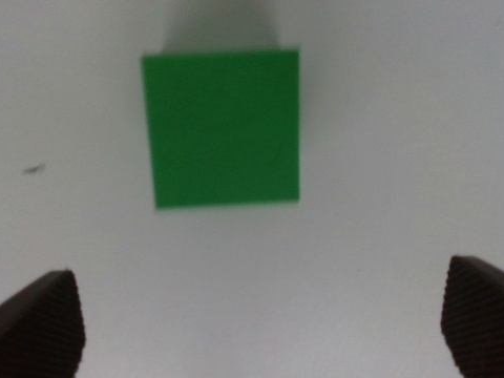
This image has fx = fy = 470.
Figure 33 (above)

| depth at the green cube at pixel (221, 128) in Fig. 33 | 155 mm |
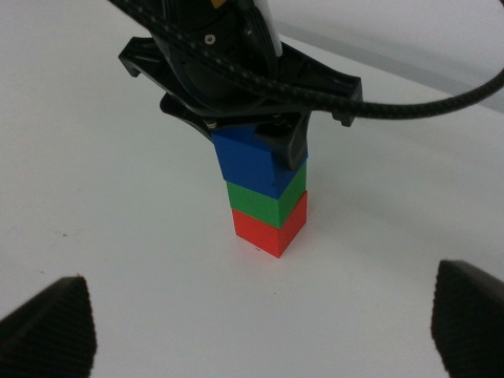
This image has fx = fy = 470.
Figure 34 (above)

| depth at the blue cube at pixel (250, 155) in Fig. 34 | 343 mm |
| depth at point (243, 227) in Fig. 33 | 221 mm |
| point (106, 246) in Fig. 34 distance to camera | 473 mm |
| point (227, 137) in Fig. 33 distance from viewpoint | 156 mm |
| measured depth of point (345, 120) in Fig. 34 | 278 mm |
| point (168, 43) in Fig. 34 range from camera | 236 mm |
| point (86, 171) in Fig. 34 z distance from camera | 535 mm |
